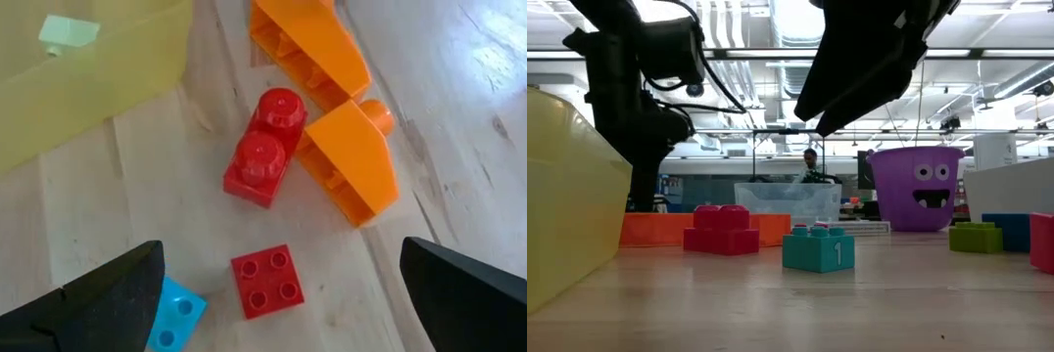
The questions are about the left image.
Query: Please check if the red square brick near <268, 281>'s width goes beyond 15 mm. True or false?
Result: True
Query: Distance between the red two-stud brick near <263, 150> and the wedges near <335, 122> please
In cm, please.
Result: 4.8 cm
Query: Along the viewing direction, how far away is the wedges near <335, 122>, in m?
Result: 0.208 m
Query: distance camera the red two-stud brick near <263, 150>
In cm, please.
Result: 19.2 cm
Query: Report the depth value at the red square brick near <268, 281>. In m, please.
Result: 0.186 m
